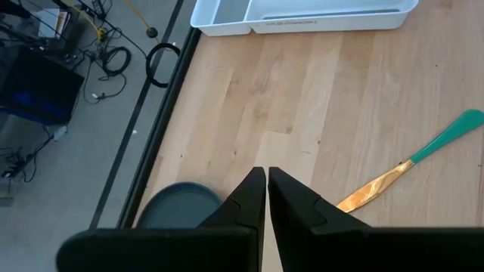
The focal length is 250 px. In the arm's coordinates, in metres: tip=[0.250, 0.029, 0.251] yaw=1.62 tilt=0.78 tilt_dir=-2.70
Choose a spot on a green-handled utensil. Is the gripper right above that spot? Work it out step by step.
Green-handled utensil: pixel (470, 121)
Where the gripper would land: (318, 214)
Gap right in the picture: about 0.194 m
Gap up in the picture: about 0.107 m
Picture right, in the arm's axes = (cos(yaw), sin(yaw)) = (cos(1.62), sin(1.62)) = (-0.049, 0.999)
Picture up, in the arm's axes = (-sin(yaw), cos(yaw)) = (-0.999, -0.049)
Move = gap right * picture right + gap up * picture up = 0.194 * (-0.049, 0.999) + 0.107 * (-0.999, -0.049) = (-0.116, 0.189) m
New position = tip + move = (0.250, 0.029) + (-0.116, 0.189) = (0.134, 0.218) m
Distance to move = sqrt((-0.116)^2 + 0.189^2) = 0.222 m
Lined up (within 0.02 m)? 0.222 >= 0.02, so no
